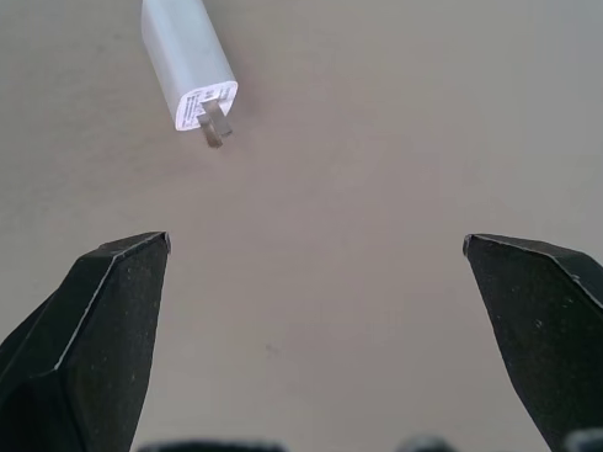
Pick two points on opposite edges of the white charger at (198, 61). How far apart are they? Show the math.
True size ≈ 2.8 cm
Edges: (158, 77), (222, 53)
Size in the image = √((222 - 158)² + (77 - 53)²) = 68 px
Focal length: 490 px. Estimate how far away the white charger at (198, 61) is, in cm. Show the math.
Depth = focal length × true size / size in the image = 490 × 2.8 / 68 = 20.2 cm
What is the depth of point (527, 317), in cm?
8.1
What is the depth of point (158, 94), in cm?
20.7
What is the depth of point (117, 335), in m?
0.073
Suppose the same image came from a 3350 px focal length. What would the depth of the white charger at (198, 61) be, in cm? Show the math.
Depth = focal length × true size / size in the image = 3350 × 2.8 / 68 = 137.9 cm
